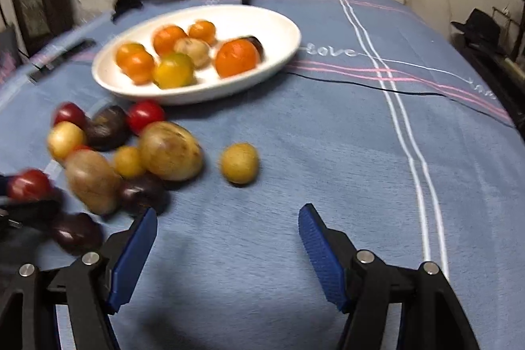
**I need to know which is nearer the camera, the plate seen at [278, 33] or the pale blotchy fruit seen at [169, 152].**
The pale blotchy fruit.

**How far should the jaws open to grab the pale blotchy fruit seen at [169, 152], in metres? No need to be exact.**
About 0.05 m.

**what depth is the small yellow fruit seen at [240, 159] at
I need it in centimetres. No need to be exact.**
About 15 cm.

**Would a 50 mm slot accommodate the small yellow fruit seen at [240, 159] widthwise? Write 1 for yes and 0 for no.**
1

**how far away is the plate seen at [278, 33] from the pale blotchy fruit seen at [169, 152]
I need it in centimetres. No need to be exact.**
About 23 cm.

